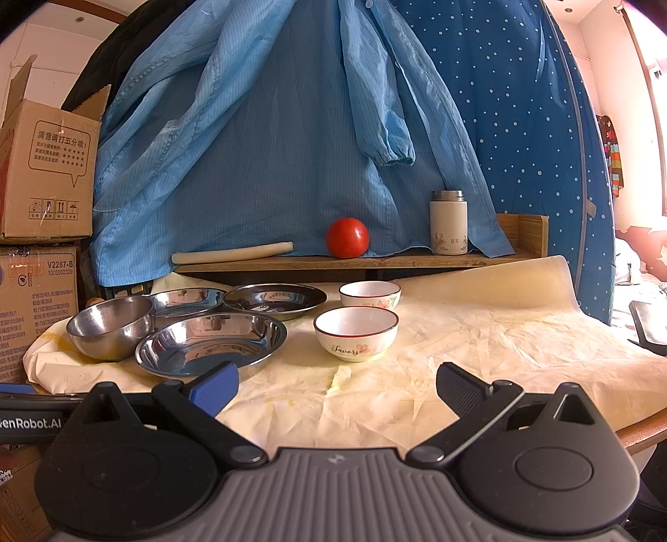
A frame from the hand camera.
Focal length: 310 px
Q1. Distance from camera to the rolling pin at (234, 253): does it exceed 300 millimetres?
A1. yep

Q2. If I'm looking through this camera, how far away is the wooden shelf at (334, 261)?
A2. 498 millimetres

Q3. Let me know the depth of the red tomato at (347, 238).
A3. 491 millimetres

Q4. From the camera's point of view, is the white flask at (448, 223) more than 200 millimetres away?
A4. yep

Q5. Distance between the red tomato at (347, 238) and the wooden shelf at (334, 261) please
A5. 43 millimetres

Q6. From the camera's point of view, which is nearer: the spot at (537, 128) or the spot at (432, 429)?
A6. the spot at (432, 429)

